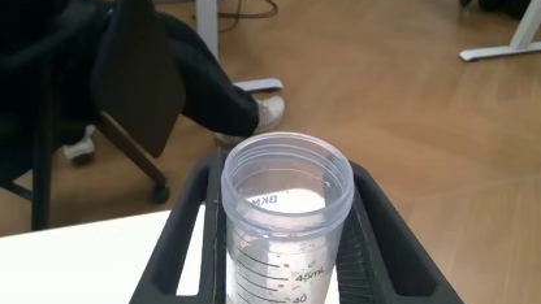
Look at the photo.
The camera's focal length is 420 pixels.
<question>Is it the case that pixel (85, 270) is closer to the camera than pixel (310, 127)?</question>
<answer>Yep.</answer>
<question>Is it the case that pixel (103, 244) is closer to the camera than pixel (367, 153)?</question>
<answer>Yep.</answer>
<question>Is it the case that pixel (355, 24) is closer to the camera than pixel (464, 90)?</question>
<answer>Nope.</answer>
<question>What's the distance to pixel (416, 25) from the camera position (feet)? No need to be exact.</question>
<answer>About 7 feet.</answer>
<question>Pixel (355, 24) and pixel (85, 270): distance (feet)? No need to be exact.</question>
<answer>About 7 feet.</answer>
